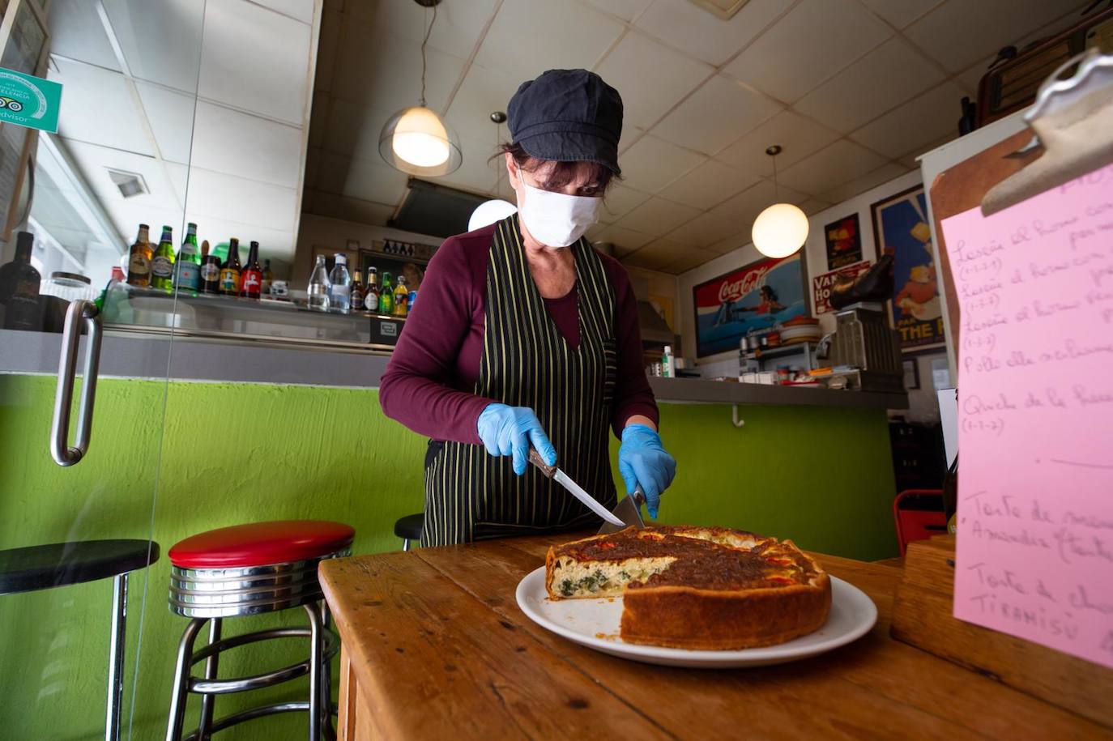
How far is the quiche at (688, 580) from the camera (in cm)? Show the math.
Opposite edges: (544, 587), (830, 587)
Real span ≈ 31.0 cm
Span in the image = 830 − 544 = 286 px
Focal length ≈ 510 px
Distance = focal length × real span / span in the image = 510 × 31.0 / 286 = 55.3 cm
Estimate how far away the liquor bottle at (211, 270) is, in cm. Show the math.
Opposite edges: (212, 253), (208, 293)
Real span ≈ 28.9 cm
Span in the image = √((212 − 208)² + (293 − 253)²) = 40 px
Distance = focal length × real span / span in the image = 510 × 28.9 / 40 = 368.5 cm
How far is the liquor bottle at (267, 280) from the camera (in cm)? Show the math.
Opposite edges: (267, 258), (267, 296)
Real span ≈ 40.2 cm
Span in the image = 296 − 258 = 38 px
Distance = focal length × real span / span in the image = 510 × 40.2 / 38 = 539.5 cm
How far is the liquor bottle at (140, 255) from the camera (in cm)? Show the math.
Opposite edges: (143, 223), (137, 286)
Real span ≈ 30.2 cm
Span in the image = √((143 − 137)² + (286 − 223)²) = 63 px
Distance = focal length × real span / span in the image = 510 × 30.2 / 63 = 244.5 cm
